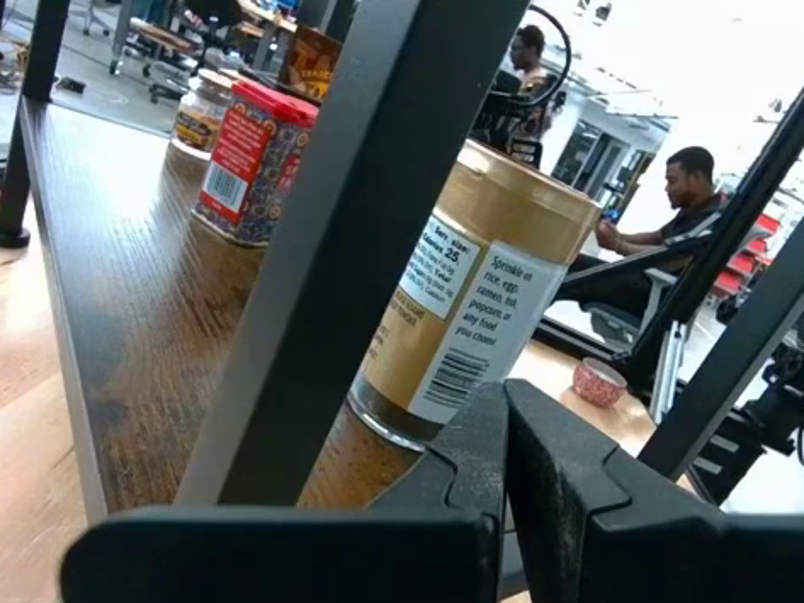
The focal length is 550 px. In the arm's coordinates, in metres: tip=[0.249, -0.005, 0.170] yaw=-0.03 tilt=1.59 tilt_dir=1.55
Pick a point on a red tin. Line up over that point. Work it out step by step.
Red tin: at (249, 150)
Where the gripper would land: below the image
Error right in the image ~ -0.129 m
Error up in the image ~ 0.219 m
Image right, in the arm's axes = (cos(yaw), sin(yaw)) = (cos(-0.03), sin(-0.03)) = (1.000, -0.030)
Image up, in the arm's axes = (-sin(yaw), cos(yaw)) = (0.030, 1.000)
Move = error right * image right + error up * image up = -0.129 * (1.000, -0.030) + 0.219 * (0.030, 1.000) = (-0.122, 0.223) m
Target = tip + move = (0.249, -0.005) + (-0.122, 0.223) = (0.127, 0.218) m
Length of the move = sqrt((-0.122)**2 + 0.223**2) = 0.254 m
Lined up before the move (within 0.02 m)? 0.254 >= 0.02, so no
